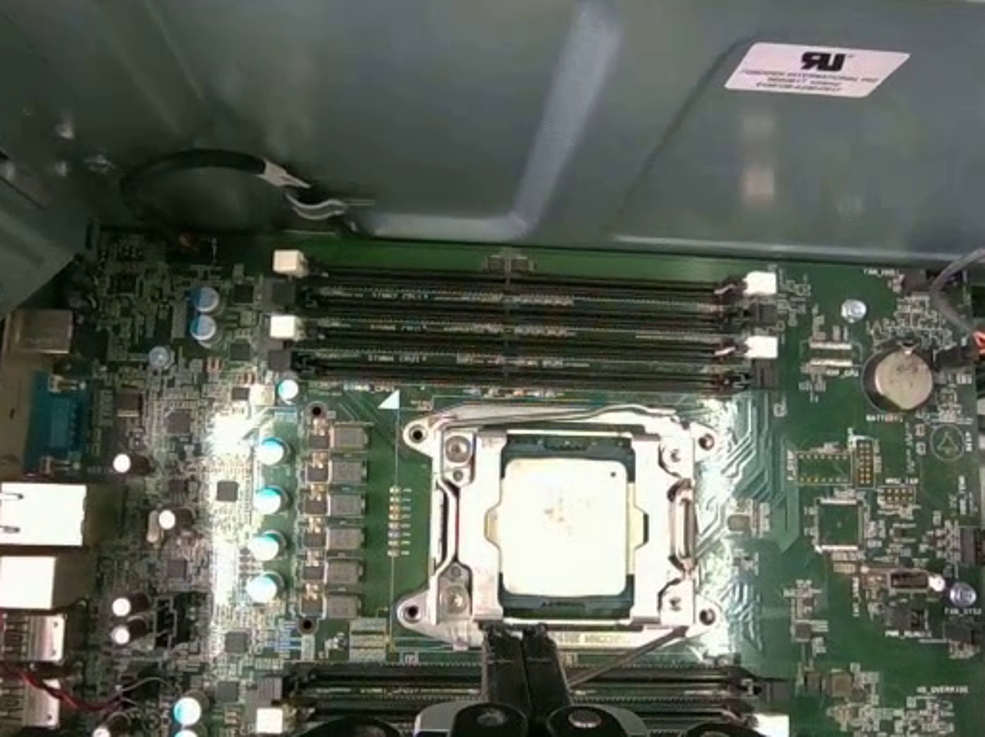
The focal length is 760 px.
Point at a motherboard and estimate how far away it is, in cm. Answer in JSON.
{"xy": [373, 450], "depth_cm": 24.6}
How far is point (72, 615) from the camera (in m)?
0.224
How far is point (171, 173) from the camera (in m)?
0.199
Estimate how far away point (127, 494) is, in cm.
23.9
